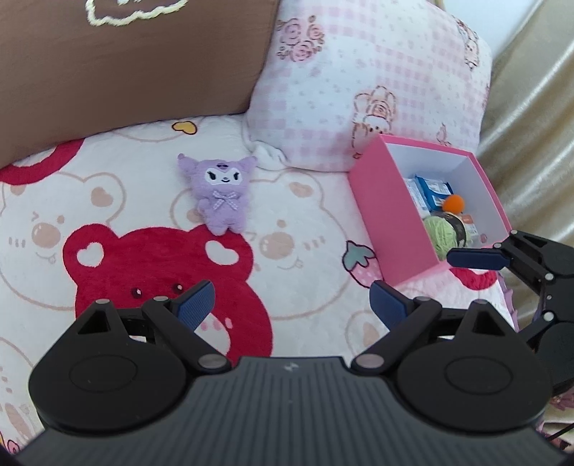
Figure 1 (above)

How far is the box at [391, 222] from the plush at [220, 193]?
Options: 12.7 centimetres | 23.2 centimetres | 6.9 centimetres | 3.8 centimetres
23.2 centimetres
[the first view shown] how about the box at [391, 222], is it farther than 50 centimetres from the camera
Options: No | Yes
No
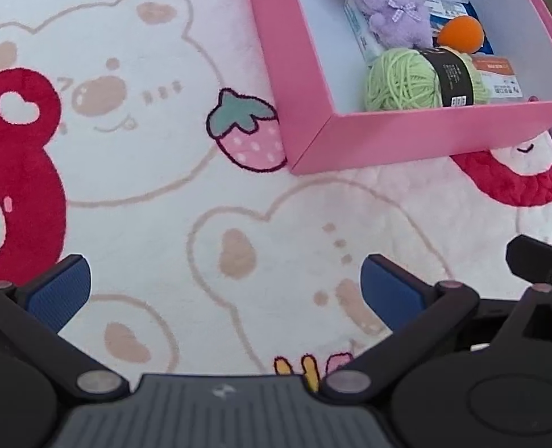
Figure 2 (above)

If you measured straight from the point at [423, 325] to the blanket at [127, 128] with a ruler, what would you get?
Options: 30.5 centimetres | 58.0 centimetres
30.5 centimetres
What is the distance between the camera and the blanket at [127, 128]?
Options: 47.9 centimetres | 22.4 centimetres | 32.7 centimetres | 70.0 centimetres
32.7 centimetres
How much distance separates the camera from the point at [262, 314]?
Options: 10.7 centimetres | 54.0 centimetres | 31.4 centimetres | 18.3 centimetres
31.4 centimetres
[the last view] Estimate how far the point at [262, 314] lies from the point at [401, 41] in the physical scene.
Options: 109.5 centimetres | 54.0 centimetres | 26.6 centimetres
26.6 centimetres
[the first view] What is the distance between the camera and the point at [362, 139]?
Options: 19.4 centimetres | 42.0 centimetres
42.0 centimetres
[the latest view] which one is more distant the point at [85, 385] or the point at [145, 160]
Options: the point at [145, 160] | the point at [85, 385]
the point at [145, 160]
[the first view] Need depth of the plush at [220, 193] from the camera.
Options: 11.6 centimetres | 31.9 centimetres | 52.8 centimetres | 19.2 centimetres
31.9 centimetres
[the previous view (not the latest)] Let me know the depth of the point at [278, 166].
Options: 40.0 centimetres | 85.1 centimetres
40.0 centimetres
